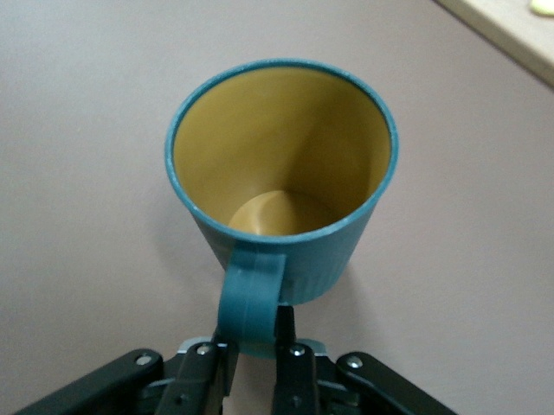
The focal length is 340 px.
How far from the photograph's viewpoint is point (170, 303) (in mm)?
186

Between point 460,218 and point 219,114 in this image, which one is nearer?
point 219,114

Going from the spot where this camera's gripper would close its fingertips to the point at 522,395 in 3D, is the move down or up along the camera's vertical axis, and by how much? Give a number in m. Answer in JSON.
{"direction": "down", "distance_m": 0.028}

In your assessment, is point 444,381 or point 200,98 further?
point 444,381

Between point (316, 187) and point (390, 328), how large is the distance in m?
0.087

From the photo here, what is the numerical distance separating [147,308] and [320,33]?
269 mm

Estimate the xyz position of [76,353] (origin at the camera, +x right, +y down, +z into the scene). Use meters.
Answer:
(-0.106, 0.075, 0.174)

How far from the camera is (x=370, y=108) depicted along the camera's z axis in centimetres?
12.9

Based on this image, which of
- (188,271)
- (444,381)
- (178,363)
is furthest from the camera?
(188,271)

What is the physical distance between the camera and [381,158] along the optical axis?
5.06 inches

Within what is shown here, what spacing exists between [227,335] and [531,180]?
0.226 m

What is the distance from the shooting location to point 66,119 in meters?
0.255

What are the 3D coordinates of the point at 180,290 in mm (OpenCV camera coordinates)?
(-56, 45, 190)

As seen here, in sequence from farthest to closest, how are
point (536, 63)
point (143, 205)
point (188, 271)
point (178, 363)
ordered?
point (536, 63)
point (143, 205)
point (188, 271)
point (178, 363)

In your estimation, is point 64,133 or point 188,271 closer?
point 188,271

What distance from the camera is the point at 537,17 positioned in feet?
0.947

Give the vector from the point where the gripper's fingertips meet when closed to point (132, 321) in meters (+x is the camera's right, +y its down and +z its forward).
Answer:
(-0.070, -0.002, 0.018)

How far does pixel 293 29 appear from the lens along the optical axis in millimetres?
305

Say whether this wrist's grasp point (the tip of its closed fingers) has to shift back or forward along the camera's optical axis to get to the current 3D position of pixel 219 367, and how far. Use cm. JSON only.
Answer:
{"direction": "back", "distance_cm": 5.2}

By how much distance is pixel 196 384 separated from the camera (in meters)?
0.092

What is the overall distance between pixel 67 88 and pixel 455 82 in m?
0.317

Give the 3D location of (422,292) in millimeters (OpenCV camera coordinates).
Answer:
(80, 46, 187)

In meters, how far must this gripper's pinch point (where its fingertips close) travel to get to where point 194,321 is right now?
0.040

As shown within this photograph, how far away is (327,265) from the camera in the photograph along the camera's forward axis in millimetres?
128

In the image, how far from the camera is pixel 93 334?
0.179m

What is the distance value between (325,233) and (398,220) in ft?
0.411

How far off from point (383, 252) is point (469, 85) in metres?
0.169
